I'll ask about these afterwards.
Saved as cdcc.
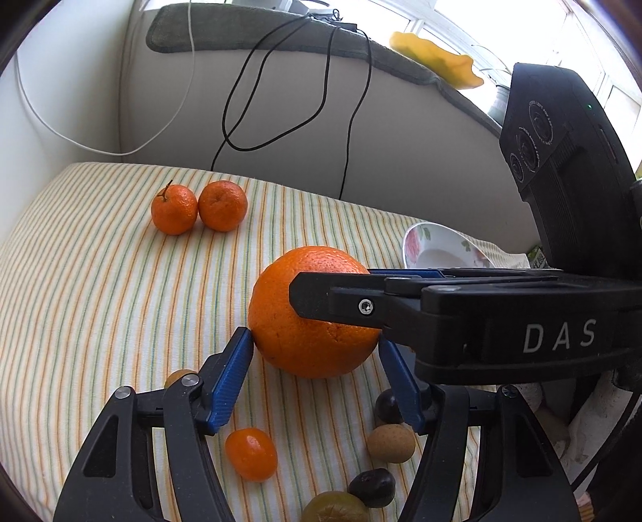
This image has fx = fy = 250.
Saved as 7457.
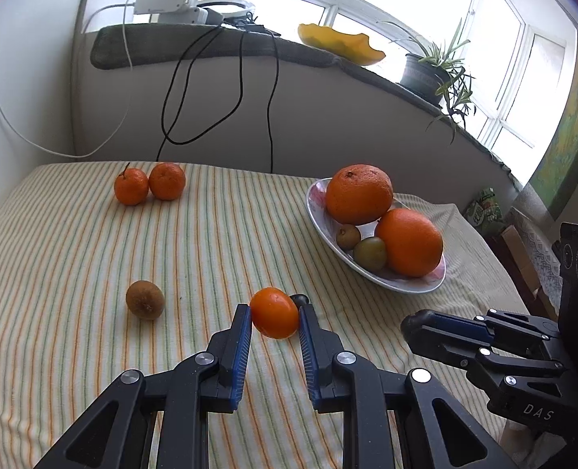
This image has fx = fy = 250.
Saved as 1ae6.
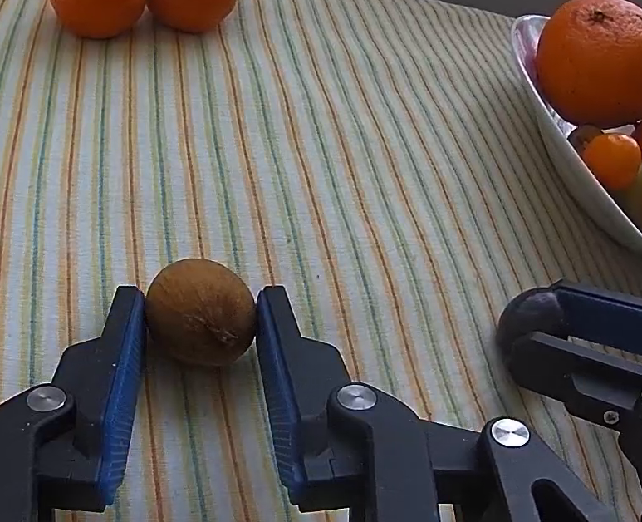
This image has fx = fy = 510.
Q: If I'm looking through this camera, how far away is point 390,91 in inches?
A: around 8.2 inches
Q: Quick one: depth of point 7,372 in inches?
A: around 3.9 inches
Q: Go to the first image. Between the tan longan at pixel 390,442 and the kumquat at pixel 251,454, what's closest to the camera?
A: the kumquat
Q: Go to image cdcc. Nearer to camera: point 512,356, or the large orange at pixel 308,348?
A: point 512,356
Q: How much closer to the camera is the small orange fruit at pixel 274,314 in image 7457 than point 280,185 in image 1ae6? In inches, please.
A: 1.6 inches
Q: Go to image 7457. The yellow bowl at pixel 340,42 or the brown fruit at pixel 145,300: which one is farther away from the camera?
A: the yellow bowl
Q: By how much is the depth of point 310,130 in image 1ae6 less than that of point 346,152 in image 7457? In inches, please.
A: 13.1 inches
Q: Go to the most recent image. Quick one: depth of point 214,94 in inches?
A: around 6.6 inches
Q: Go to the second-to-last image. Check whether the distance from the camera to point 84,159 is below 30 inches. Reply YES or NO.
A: YES
